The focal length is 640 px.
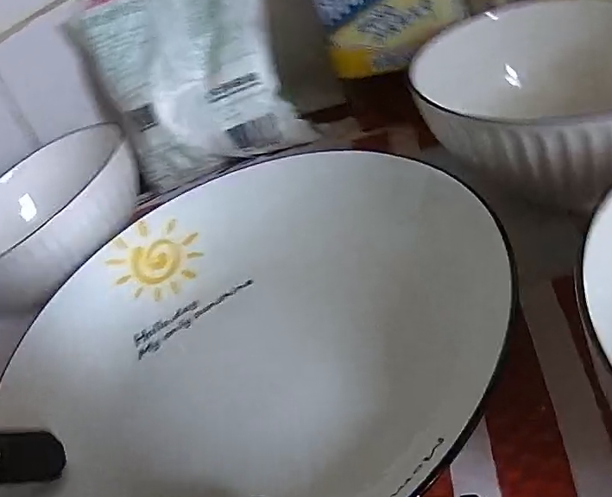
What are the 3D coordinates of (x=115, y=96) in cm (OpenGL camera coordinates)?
(-10.9, 9.0, -35.1)

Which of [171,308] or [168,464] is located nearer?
[168,464]

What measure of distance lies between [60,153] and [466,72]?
23.1 centimetres

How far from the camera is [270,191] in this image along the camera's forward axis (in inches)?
10.99

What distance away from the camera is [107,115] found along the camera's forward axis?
401mm

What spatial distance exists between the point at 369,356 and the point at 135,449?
9.2cm

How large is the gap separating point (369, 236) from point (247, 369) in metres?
0.068

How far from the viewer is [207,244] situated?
11.19 inches

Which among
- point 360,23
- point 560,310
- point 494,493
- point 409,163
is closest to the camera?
point 494,493

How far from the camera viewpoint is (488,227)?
197 millimetres

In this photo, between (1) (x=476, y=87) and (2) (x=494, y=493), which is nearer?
(2) (x=494, y=493)

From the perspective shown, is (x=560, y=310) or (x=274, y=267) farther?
(x=274, y=267)

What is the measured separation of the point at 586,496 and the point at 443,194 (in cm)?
11.4

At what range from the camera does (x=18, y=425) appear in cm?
22.1

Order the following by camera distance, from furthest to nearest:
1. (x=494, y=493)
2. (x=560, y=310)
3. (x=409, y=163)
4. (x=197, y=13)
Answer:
(x=197, y=13) → (x=409, y=163) → (x=560, y=310) → (x=494, y=493)

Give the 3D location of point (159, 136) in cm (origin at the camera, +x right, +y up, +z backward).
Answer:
(-8.1, 6.3, -34.6)

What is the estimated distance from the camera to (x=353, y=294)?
23.6 cm

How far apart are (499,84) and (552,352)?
0.125 m

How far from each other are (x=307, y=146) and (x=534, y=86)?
134mm

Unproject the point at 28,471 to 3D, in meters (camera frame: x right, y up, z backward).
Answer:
(-0.092, -0.069, -0.186)

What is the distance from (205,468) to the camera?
205 mm

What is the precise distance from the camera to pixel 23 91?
1.269 feet

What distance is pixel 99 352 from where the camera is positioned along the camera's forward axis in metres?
0.260
